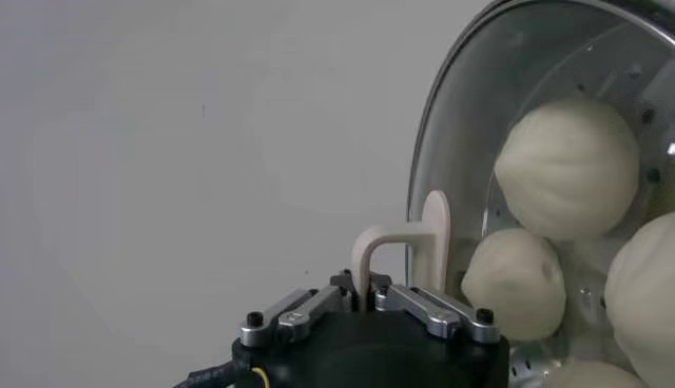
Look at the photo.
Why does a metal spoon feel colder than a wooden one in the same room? Metal conducts heat away from your hand faster than wood does.
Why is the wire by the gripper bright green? The wire isn't green; the thin one visible at the gripper's lower left is yellow.
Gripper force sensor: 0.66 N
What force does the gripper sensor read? 0.66 N
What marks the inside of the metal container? It has small dark round holes scattered across it.
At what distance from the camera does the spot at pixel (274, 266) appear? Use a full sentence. The distance from the camera to the spot at pixel (274, 266) is 48.8 centimeters.
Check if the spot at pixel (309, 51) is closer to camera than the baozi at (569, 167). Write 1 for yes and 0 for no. 0
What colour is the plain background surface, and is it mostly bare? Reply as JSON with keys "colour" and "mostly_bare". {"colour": "grey", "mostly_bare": true}
